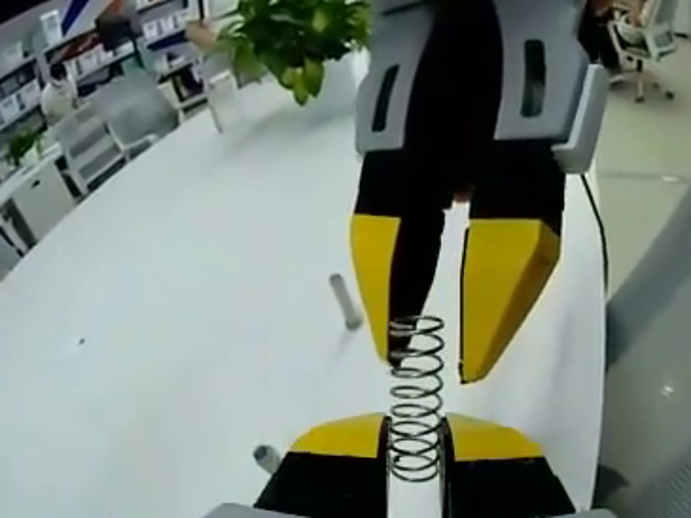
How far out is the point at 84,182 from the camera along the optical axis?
2.440m

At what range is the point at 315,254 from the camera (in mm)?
464

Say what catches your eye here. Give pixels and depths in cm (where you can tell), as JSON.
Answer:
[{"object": "spring", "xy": [419, 396]}, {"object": "leafy plant", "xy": [290, 27], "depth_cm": 66.1}]

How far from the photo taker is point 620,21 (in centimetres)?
189.5

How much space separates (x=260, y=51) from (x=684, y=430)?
82.6 centimetres

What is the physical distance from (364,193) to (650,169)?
7.284 feet

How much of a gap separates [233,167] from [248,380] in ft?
1.709

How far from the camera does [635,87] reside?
2403 millimetres

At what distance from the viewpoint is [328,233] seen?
0.491 metres

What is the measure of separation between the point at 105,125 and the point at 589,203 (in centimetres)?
307.6

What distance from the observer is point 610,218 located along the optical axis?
1.465 metres

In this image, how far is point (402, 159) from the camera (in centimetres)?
12.5

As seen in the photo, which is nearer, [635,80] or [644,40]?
[644,40]

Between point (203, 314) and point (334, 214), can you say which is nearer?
point (203, 314)

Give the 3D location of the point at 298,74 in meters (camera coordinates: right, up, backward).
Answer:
(-0.103, 0.354, -0.720)

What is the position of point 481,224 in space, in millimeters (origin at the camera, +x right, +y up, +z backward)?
(37, 9, -105)

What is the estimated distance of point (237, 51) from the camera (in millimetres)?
729
